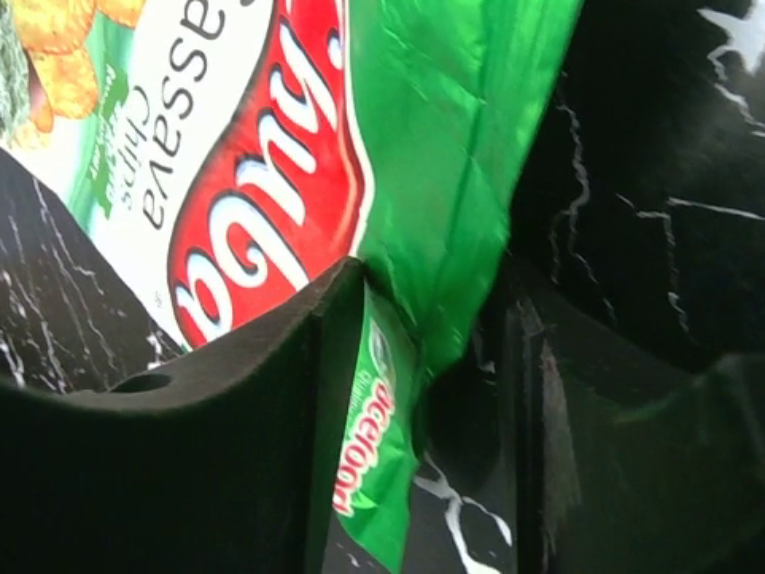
Can you confirm the green packet at (322, 88) lies to the right of the end effector?
No.
Advance the TCP 2 inches along its approach direction: would it remain short of the green packet at (322, 88)?
No.
